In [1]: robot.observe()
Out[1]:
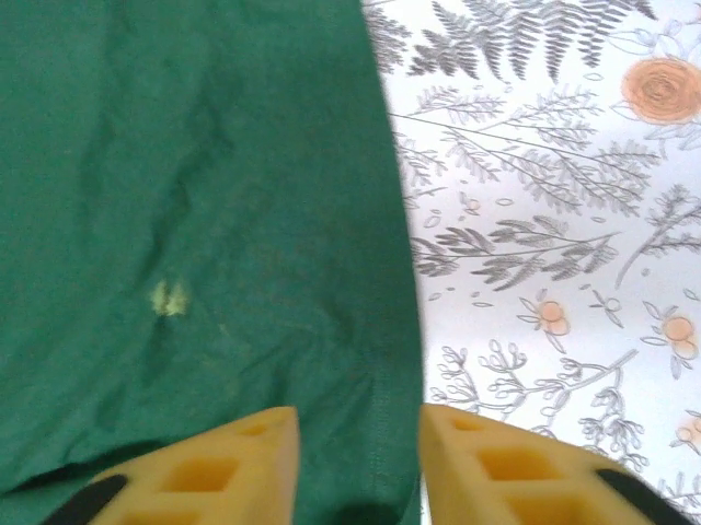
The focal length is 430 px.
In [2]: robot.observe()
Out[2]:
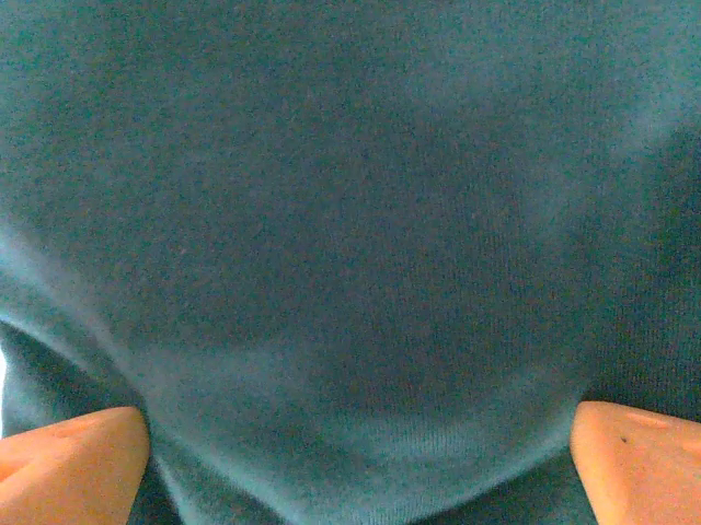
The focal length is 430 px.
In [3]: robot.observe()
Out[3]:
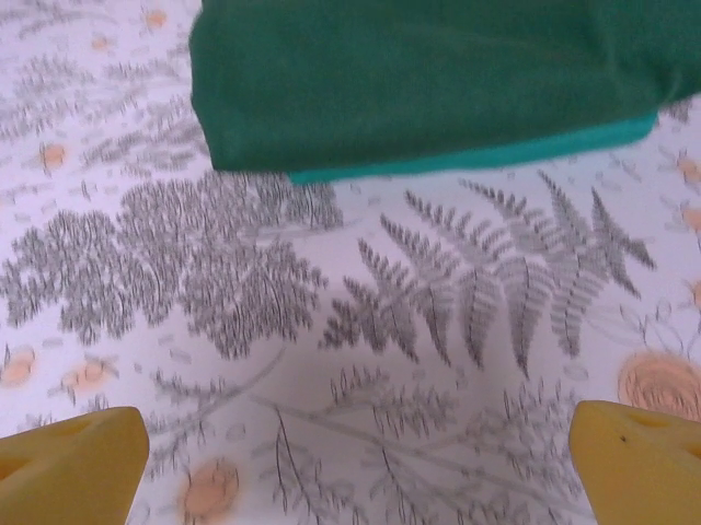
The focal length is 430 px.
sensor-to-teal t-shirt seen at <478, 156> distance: 213 mm
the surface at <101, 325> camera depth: 176 mm
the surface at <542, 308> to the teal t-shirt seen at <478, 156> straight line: 81 mm
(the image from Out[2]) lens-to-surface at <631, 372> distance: 90 mm
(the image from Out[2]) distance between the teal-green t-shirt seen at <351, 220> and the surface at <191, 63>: 50 mm
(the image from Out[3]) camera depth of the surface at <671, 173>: 224 mm
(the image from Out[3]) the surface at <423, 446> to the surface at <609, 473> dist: 81 mm
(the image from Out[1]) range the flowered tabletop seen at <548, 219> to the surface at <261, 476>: 204 mm
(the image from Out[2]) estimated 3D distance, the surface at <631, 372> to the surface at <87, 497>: 109 mm
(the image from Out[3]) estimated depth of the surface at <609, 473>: 81 mm
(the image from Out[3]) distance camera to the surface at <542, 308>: 183 mm
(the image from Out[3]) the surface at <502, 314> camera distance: 181 mm
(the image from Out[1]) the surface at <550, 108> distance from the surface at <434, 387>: 165 mm
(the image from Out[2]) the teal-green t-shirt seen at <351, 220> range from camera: 91 mm
